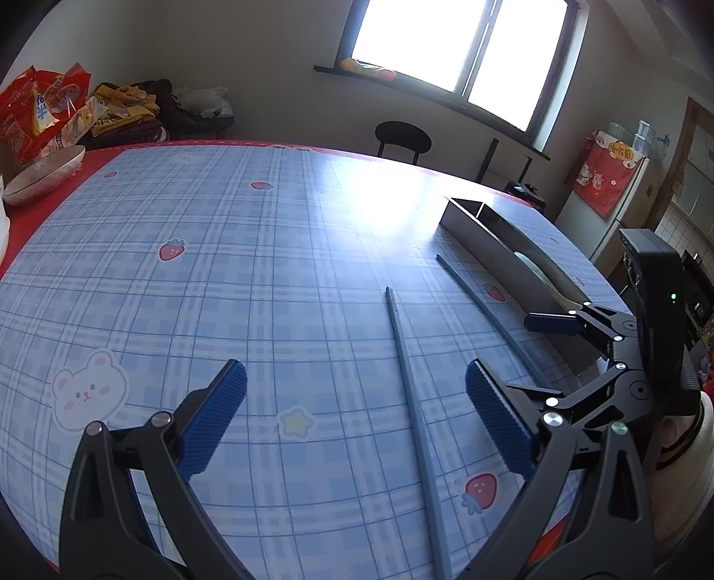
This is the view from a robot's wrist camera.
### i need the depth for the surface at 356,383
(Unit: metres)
Roughly 0.160 m from the viewpoint.

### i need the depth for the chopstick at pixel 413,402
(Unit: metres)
Roughly 0.156 m from the viewpoint.

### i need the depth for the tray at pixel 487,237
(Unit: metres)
Roughly 0.296 m from the viewpoint.

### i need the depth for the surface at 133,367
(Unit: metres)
Roughly 0.120 m from the viewpoint.

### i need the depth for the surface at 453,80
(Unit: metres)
Roughly 1.120 m from the viewpoint.

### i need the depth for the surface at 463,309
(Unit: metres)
Roughly 0.240 m from the viewpoint.

